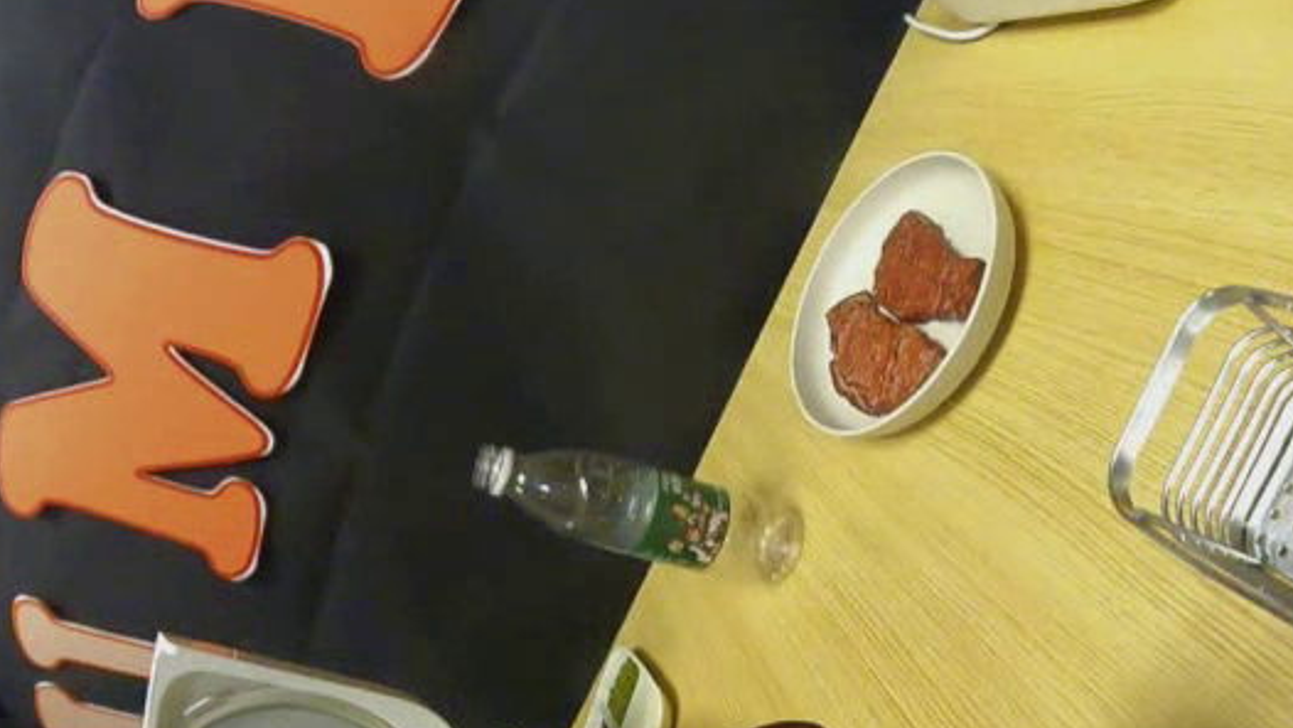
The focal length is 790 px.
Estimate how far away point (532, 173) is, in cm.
62.5
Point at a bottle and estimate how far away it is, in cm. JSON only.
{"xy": [642, 512], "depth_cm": 49.9}
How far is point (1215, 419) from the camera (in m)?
0.27
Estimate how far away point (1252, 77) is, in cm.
27.6
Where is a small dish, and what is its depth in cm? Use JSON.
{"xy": [937, 180], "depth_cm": 48.5}
